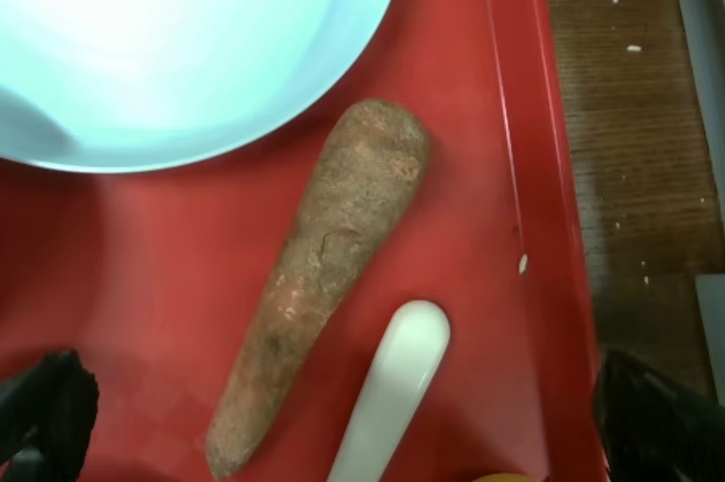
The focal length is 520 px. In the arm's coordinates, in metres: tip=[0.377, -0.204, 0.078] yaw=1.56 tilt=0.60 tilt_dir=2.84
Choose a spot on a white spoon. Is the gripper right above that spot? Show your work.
White spoon: pixel (391, 384)
Going straight down, the gripper lands at: (301, 329)
Gap right in the picture: about 0.031 m
Gap up in the picture: about -0.020 m
Picture right, in the arm's axes = (cos(yaw), sin(yaw)) = (cos(1.56), sin(1.56)) = (0.011, 1.000)
Picture up, in the arm's axes = (-sin(yaw), cos(yaw)) = (-1.000, 0.011)
Move = gap right * picture right + gap up * picture up = 0.031 * (0.011, 1.000) + (-0.020) * (-1.000, 0.011) = (0.020, 0.031) m
Goal = tip + move = (0.377, -0.204) + (0.020, 0.031) = (0.397, -0.173) m
Length of the move = sqrt(0.020^2 + 0.031^2) = 0.037 m
Lined up (within 0.02 m)? 0.037 >= 0.02, so no
